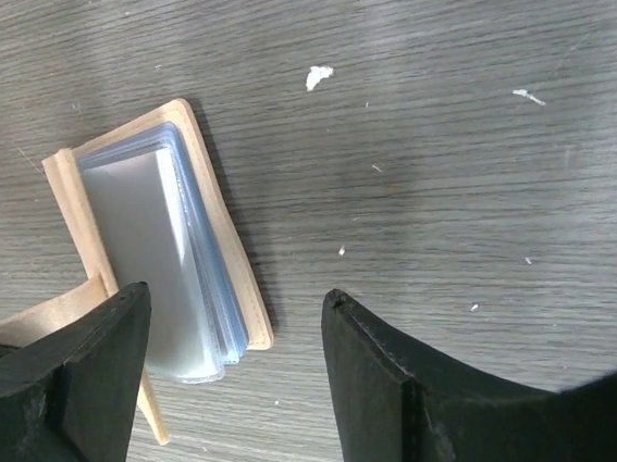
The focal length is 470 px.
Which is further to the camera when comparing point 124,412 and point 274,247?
point 274,247

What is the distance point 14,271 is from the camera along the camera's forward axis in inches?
8.97

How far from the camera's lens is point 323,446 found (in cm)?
20.6

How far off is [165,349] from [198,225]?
5.6 centimetres

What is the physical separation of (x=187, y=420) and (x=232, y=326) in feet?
0.26

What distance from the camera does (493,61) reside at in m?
0.15

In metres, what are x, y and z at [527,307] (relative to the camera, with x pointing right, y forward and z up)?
(0.072, 0.167, -0.026)

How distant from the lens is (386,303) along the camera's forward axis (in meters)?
0.18

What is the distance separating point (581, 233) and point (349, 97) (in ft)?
0.28

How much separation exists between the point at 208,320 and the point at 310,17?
0.11m

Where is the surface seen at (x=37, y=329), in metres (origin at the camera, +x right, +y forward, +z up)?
(-0.087, 0.139, -0.032)

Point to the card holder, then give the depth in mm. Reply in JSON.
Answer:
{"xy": [229, 248], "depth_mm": 173}

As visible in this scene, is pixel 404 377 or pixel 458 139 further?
pixel 458 139

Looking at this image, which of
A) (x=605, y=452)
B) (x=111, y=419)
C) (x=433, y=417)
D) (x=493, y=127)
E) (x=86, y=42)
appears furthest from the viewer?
(x=86, y=42)

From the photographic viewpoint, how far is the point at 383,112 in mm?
162

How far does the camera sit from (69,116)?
0.634ft

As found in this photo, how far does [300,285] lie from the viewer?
18.7cm

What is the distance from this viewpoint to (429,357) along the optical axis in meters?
0.09
